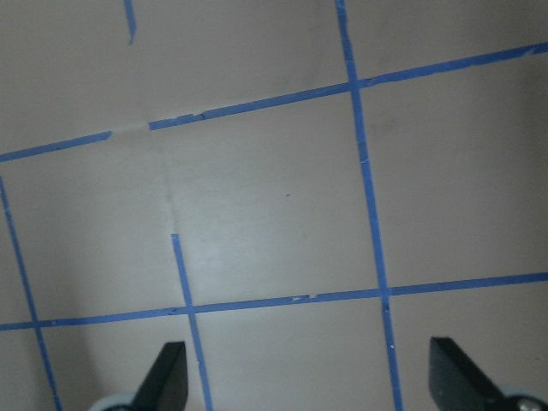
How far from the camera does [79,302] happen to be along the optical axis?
1.799 ft

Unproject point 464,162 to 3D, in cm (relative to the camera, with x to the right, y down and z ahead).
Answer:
(20.4, -4.7, 43.0)

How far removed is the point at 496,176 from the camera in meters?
0.43

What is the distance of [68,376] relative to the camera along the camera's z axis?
0.57 m

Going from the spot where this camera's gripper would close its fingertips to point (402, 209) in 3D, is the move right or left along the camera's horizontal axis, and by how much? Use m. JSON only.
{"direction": "right", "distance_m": 0.131}

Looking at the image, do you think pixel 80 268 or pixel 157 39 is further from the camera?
pixel 80 268

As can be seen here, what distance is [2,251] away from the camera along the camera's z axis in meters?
0.56

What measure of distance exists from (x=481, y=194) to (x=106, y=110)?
452 millimetres

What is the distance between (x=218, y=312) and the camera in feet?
1.68

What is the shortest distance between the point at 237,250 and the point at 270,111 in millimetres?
172

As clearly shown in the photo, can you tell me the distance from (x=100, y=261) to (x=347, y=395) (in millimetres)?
363

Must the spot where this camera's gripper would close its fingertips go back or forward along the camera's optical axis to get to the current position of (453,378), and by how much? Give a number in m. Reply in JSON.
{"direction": "back", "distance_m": 0.036}

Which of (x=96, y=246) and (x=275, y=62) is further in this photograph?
(x=96, y=246)

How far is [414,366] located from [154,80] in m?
0.46

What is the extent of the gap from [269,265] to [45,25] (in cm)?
40.8

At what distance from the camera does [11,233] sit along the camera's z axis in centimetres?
55.1

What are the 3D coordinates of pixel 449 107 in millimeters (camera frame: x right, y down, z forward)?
(185, -105, 424)

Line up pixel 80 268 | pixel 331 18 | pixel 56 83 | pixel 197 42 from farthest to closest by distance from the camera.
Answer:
pixel 80 268, pixel 56 83, pixel 197 42, pixel 331 18

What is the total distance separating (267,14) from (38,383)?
60.1cm

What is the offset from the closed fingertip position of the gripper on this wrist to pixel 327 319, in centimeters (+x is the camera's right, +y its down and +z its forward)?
(5.1, 8.2, 32.6)

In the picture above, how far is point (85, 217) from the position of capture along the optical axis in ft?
1.72

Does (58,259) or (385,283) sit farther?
(58,259)

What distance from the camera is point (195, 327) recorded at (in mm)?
521

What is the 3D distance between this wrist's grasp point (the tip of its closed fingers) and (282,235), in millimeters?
321

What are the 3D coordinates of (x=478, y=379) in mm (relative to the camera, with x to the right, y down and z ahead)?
(58, 50, 114)

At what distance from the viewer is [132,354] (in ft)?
1.79

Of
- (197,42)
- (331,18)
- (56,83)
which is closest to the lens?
(331,18)
